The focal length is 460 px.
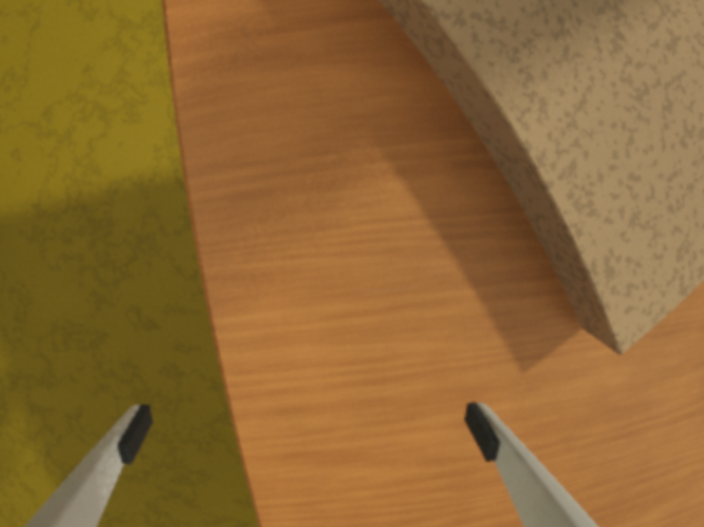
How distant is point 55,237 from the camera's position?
0.90 meters

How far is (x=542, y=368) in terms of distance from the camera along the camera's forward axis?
7.44 inches

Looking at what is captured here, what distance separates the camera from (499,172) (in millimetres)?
168

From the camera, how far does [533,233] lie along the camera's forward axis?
0.574 feet

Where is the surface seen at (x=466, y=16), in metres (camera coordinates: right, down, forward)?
(0.036, -0.076, 0.125)

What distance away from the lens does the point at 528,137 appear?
0.14m

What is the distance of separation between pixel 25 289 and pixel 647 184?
1195 mm

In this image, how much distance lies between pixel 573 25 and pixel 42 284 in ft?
3.75

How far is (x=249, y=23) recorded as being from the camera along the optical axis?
0.15 metres

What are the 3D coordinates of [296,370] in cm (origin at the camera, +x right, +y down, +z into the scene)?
(-2.2, 4.2, 17.7)

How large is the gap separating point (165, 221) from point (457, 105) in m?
0.89

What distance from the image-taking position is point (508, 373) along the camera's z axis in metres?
0.19

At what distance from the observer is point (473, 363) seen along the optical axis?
0.18m
